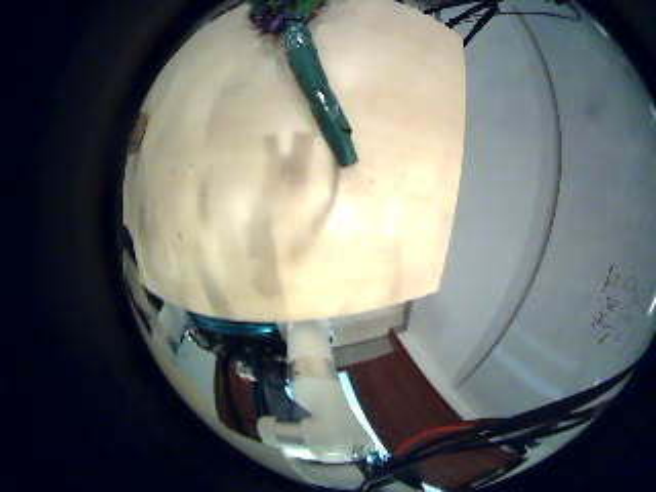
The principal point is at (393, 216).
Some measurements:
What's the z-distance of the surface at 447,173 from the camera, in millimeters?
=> about 328 mm
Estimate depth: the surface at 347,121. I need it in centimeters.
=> about 18.3 cm
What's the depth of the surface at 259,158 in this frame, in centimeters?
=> about 16.6 cm
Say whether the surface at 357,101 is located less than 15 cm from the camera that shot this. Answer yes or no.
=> no
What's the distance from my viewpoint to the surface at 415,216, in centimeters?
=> about 31.3 cm
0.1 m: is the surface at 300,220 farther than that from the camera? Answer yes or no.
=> yes
